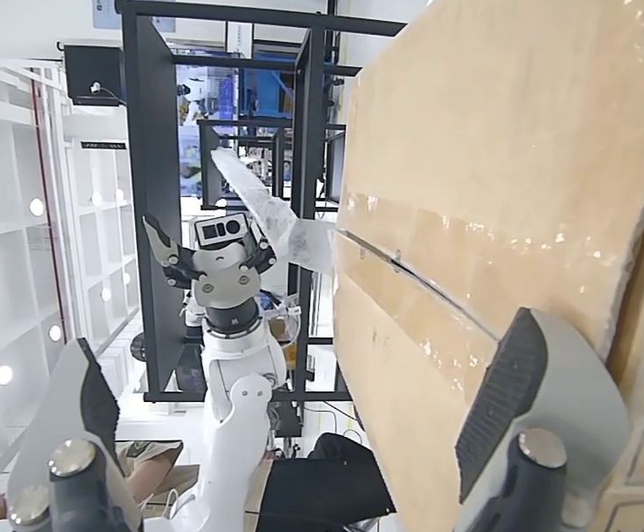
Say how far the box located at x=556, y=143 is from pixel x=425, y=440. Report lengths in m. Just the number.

0.130

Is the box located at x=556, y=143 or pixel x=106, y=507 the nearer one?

pixel x=106, y=507

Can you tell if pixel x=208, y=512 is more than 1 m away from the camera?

no

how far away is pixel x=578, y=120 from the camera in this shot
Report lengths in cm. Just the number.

9.9

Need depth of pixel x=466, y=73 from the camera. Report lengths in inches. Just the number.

6.0

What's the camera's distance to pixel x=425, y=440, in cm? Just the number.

17.9

